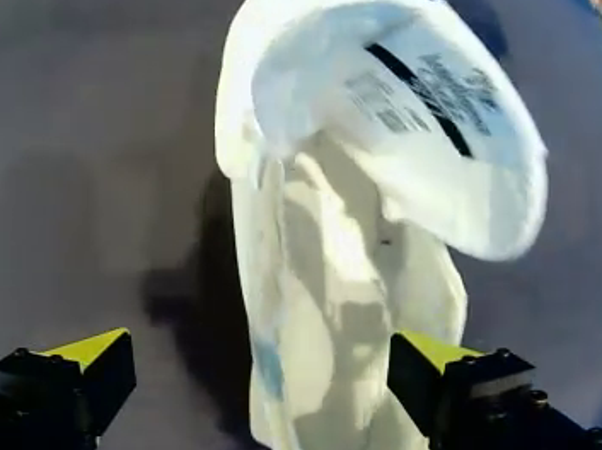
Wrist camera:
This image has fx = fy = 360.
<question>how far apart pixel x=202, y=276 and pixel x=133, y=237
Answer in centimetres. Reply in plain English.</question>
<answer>4.8 cm or so.</answer>
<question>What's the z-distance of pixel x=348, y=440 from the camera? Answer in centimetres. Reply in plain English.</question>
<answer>It's 19.4 cm away.</answer>
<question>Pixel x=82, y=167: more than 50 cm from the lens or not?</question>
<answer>no</answer>
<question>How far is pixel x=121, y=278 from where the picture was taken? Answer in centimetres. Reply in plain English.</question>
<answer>Pixel x=121, y=278 sits about 19.9 cm away.</answer>
